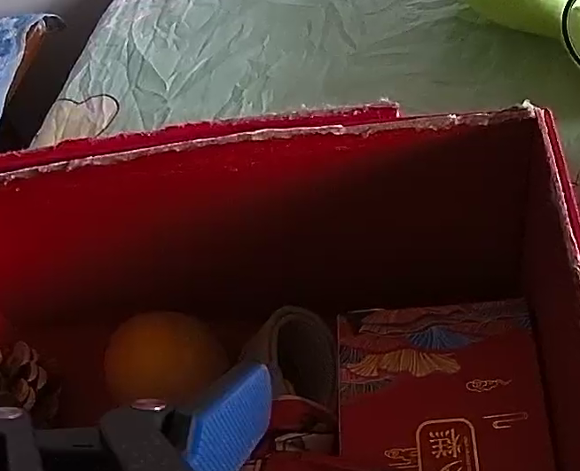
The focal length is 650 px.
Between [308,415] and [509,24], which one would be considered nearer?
[308,415]

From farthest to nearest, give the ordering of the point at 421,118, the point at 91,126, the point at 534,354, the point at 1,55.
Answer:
1. the point at 1,55
2. the point at 91,126
3. the point at 534,354
4. the point at 421,118

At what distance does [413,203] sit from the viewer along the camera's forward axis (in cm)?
26.1

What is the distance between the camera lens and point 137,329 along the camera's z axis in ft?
0.964

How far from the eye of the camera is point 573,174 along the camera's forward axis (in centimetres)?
36.1

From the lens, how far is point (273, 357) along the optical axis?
280 millimetres

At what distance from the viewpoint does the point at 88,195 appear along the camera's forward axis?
273 mm

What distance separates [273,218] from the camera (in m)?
0.275

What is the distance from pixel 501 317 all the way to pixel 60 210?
19.7 centimetres

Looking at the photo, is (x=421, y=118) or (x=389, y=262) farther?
(x=389, y=262)

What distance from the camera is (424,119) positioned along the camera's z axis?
9.08 inches

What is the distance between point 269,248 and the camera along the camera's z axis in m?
0.291

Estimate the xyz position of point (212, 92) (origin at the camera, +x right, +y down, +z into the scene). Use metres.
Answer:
(-0.059, -0.102, 0.475)

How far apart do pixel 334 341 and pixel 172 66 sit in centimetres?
29.4

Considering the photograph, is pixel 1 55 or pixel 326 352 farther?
pixel 1 55

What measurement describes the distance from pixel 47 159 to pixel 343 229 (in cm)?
12.8

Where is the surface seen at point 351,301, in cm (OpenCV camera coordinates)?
(3.0, 3.2, 32.0)

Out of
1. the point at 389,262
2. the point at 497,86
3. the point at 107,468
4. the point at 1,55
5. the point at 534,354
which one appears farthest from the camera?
the point at 1,55

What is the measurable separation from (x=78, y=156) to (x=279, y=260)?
100 millimetres

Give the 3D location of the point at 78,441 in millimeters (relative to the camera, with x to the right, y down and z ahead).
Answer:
(-32, 30, 91)

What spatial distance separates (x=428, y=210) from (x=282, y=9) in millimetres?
318

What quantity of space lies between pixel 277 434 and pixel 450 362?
0.251 ft

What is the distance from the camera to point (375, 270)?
0.982ft
